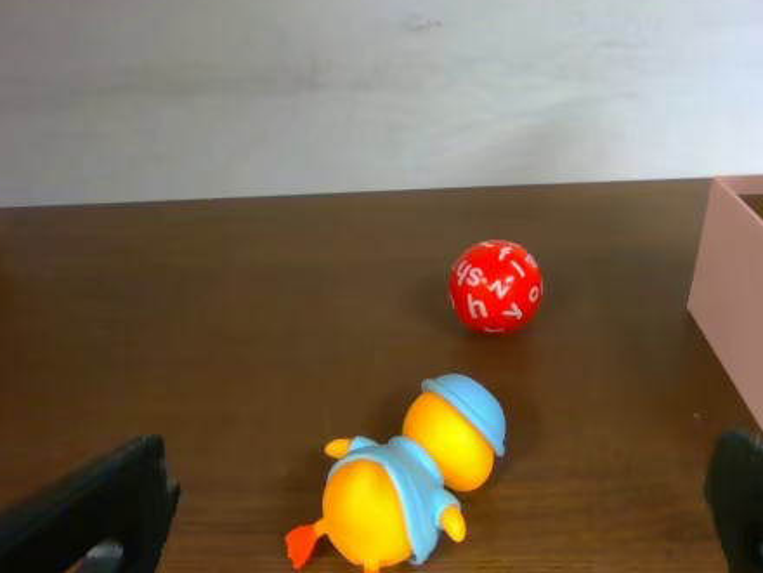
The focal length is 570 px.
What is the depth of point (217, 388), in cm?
37.3
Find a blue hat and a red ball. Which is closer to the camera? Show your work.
Blue hat: at (462, 391), depth ≈ 28.9 cm
Red ball: at (496, 285), depth ≈ 37.1 cm
Depths: 28.9 < 37.1
Closer to the camera: blue hat
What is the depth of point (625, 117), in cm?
60.1
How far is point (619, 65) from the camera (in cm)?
57.5
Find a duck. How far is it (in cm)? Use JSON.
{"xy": [387, 500], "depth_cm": 23.9}
